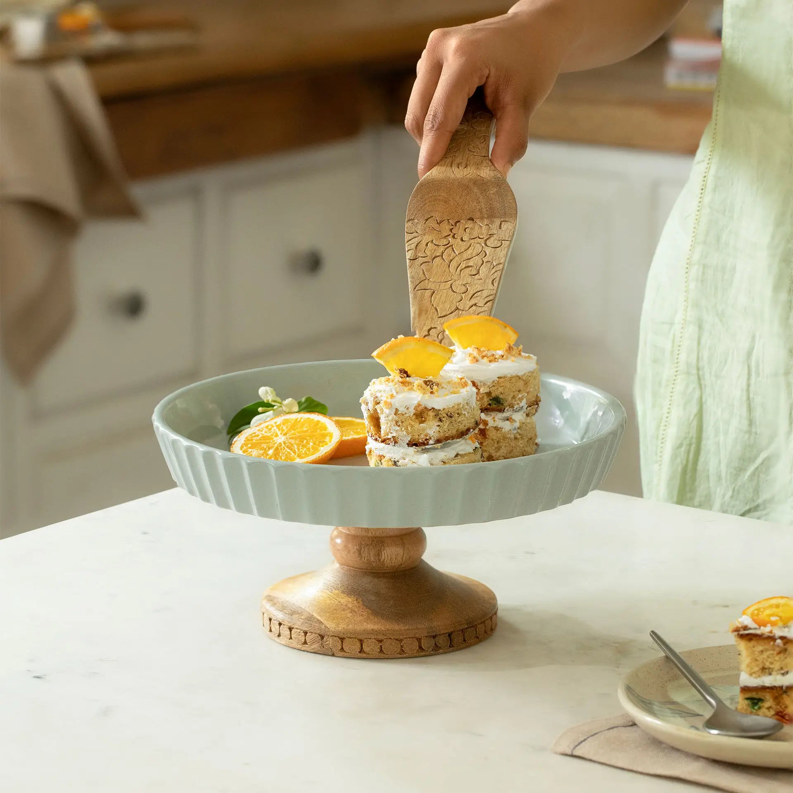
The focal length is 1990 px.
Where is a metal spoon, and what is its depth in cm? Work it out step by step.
Pixel: (721, 710)
Opposite edges: (649, 634), (765, 737)
Apparent span = sqrt((765 - 649)^2 + (737 - 634)^2) = 155 px
Real span: about 8.2 cm
Distance = focal length * real span / apparent span = 1990 * 8.2 / 155 = 105.3 cm
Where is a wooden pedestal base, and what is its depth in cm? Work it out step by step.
Pixel: (379, 601)
Opposite edges: (262, 599), (496, 604)
Apparent span = sqrt((496 - 262)^2 + (604 - 599)^2) = 234 px
Real span: about 14.2 cm
Distance = focal length * real span / apparent span = 1990 * 14.2 / 234 = 120.8 cm
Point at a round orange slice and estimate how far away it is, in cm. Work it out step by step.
Pixel: (291, 438)
Opposite edges: (231, 443), (341, 435)
Apparent span = sqrt((341 - 231)^2 + (443 - 435)^2) = 110 px
Real span: about 6.8 cm
Distance = focal length * real span / apparent span = 1990 * 6.8 / 110 = 123.0 cm
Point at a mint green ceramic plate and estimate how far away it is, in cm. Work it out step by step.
Pixel: (381, 489)
Opposite edges: (162, 448), (609, 464)
Apparent span = sqrt((609 - 162)^2 + (464 - 448)^2) = 447 px
Real span: about 25.4 cm
Distance = focal length * real span / apparent span = 1990 * 25.4 / 447 = 113.1 cm
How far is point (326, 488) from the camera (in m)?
1.100
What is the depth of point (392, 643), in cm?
118.2
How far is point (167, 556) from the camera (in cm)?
135.3
